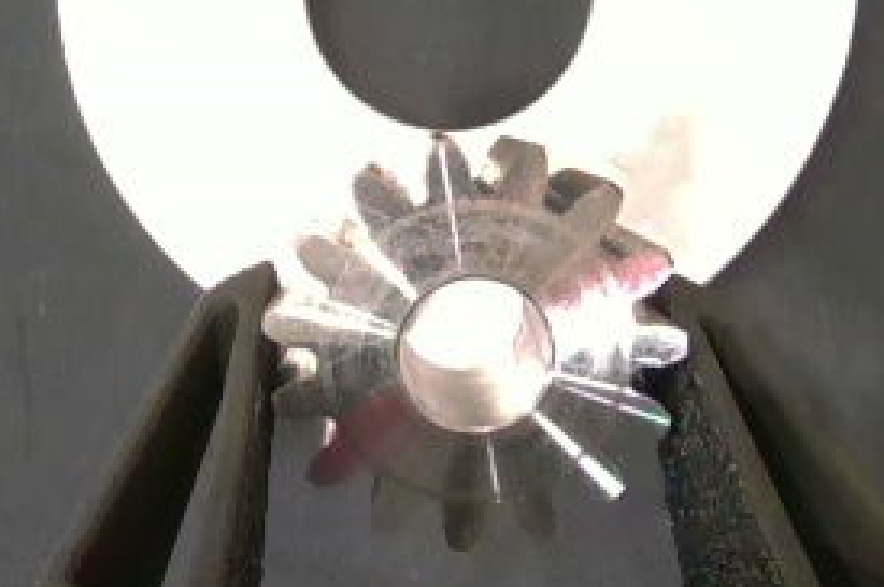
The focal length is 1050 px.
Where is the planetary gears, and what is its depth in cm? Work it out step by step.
Pixel: (466, 353)
Endpoints: (293, 246), (651, 424)
Span in the image = √((651 - 293)² + (424 - 246)²) = 400 px
Physical span ≈ 4.0 cm
Depth = focal length · physical span / span in the image = 1050 · 4.0 / 400 = 10.5 cm
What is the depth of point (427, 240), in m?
0.10
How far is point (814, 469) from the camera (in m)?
0.09
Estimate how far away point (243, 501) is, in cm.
8.9
